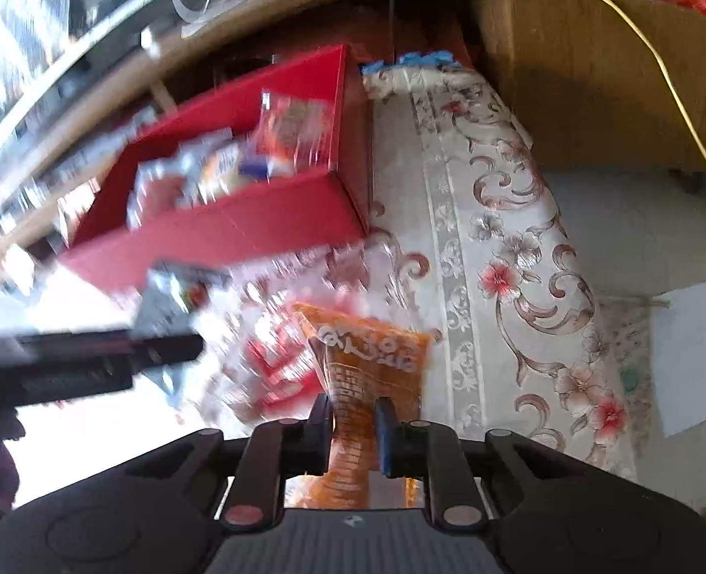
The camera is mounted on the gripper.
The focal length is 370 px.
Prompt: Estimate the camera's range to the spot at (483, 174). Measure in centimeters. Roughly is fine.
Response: 25 centimeters

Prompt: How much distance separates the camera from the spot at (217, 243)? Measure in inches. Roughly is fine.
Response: 10 inches

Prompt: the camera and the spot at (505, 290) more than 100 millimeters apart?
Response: yes

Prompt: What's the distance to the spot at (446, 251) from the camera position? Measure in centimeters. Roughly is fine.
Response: 23 centimeters

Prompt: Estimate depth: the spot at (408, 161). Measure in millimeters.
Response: 277 millimeters

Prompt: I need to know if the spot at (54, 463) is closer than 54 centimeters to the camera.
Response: yes

